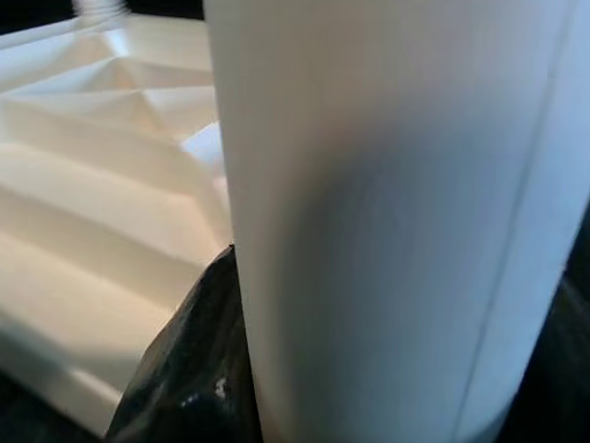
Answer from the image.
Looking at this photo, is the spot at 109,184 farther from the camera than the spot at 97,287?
yes
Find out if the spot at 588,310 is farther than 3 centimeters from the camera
yes
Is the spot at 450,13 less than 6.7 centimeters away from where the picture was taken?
yes
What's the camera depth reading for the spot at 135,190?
approximately 21.1 centimeters
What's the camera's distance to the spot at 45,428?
approximately 14.2 centimeters
